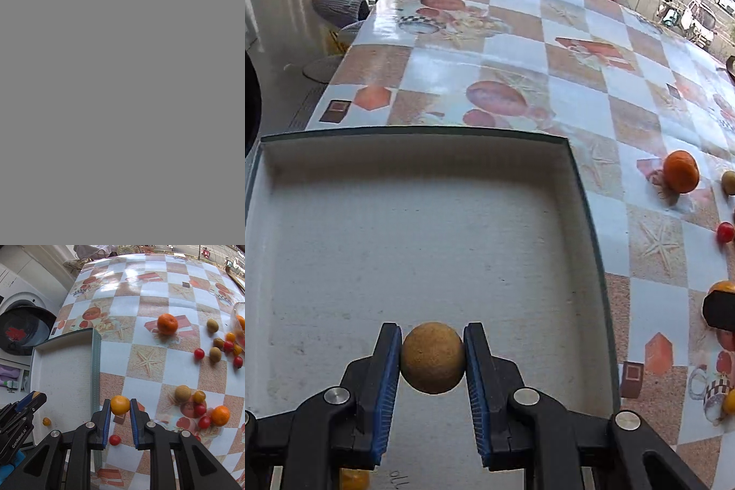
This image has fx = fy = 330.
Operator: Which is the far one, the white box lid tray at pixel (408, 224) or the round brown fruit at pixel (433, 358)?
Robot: white box lid tray
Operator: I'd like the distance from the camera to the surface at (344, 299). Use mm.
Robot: 177
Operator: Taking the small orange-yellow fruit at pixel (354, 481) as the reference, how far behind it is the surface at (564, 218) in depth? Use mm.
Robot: 100
